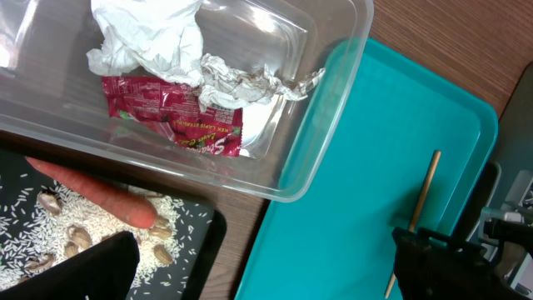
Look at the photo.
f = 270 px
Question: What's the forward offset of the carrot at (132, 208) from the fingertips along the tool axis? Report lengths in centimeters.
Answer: The carrot at (132, 208): 14.5 cm.

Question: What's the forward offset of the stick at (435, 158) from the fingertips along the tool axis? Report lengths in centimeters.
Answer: The stick at (435, 158): 27.8 cm.

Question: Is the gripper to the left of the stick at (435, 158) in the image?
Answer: Yes

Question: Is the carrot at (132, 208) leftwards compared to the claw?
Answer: Yes

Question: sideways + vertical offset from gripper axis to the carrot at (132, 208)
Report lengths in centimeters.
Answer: You'd move 13.5 cm left and 9.8 cm down.

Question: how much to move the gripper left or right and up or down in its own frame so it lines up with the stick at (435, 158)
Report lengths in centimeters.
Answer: Go 24.7 cm right and 11.2 cm down.

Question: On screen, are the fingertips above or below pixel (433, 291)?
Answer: In the picture, the fingertips are above pixel (433, 291).

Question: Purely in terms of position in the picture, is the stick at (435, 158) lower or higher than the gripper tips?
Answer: In the picture, the stick at (435, 158) appears higher than the gripper tips.

